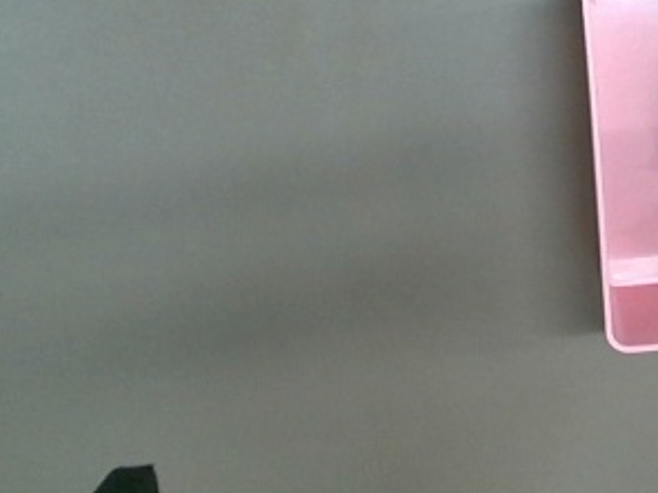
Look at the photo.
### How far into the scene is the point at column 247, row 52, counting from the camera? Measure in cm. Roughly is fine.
62

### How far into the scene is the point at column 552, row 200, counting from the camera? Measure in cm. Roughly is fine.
61

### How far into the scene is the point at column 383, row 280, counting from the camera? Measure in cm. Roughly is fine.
65

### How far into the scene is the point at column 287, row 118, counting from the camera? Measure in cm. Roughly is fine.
63

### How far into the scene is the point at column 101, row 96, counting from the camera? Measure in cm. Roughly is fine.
66

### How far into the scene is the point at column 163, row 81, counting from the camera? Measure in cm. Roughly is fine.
64

